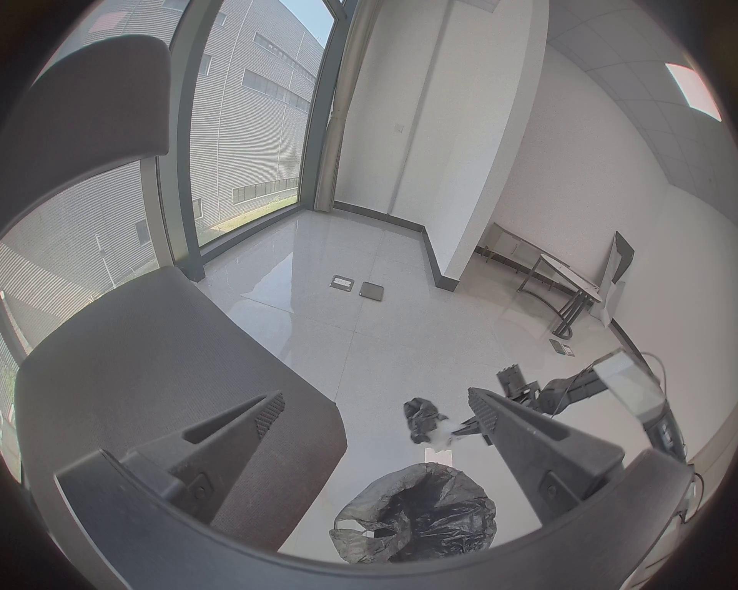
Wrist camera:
**Question:** Find which of the point at x=222, y=173 and the point at x=246, y=161 lies farther from the camera.
a) the point at x=222, y=173
b) the point at x=246, y=161
**Answer:** b

**Question:** At what distance from the camera does the point at x=486, y=341 appear?
a) 0.97 m
b) 0.54 m
c) 1.75 m
d) 3.15 m
**Answer:** a

**Question:** Which one is closer up, the point at x=398, y=123 or the point at x=361, y=378?
a) the point at x=361, y=378
b) the point at x=398, y=123
**Answer:** a

**Question:** How far is the point at x=336, y=198 from where the picture was taken?
a) 1.43 m
b) 2.20 m
c) 5.17 m
d) 3.37 m
**Answer:** b

**Question:** Estimate the distance from the camera to the point at x=412, y=178.
a) 3.65 m
b) 1.96 m
**Answer:** b

**Question:** How far is the point at x=246, y=161 away from the point at x=412, y=178?
a) 1.64 m
b) 1.06 m
**Answer:** a

